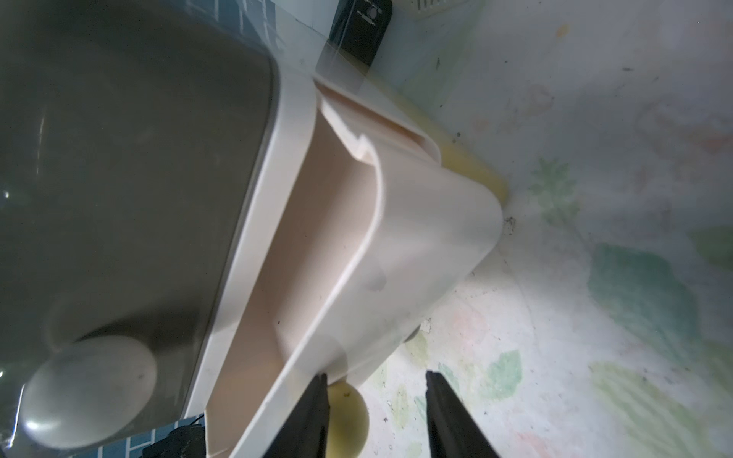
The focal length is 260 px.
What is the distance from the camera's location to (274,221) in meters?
0.080

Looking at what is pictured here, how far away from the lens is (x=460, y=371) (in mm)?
176

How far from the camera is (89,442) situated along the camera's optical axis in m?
0.074

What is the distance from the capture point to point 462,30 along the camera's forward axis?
0.187 m

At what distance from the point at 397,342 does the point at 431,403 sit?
35 mm

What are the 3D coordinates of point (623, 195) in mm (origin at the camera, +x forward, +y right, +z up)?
(122, 121, 18)

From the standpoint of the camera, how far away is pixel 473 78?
0.180m

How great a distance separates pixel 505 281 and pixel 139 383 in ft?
0.572

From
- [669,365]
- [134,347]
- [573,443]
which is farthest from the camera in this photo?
[573,443]

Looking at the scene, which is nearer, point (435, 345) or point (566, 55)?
point (566, 55)

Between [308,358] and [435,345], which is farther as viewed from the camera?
[435,345]

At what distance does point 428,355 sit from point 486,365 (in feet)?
0.142

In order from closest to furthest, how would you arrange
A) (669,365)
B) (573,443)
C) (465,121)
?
(669,365) < (573,443) < (465,121)

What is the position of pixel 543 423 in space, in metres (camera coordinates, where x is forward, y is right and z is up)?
(0.140, 0.095, -0.095)

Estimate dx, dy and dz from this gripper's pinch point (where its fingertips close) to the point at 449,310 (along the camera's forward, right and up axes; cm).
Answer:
(8.8, 5.6, 0.2)

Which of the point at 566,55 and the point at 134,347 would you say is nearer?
the point at 134,347

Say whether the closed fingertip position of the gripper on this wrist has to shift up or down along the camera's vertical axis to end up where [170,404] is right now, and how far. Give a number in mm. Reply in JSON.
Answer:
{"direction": "down", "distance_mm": 26}

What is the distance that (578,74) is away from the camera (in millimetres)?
137

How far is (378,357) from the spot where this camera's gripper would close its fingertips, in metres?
0.020

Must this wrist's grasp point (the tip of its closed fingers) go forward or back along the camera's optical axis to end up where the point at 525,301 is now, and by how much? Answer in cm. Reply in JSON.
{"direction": "forward", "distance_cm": 5.4}

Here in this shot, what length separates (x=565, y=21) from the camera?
14.2 centimetres

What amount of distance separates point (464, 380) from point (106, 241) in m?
0.191

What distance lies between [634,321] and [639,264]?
0.025m

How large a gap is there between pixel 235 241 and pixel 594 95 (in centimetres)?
17.9

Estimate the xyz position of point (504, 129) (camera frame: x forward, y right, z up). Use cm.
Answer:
(16.3, 8.6, 6.3)

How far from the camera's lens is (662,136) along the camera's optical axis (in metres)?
0.114

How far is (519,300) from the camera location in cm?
15.2
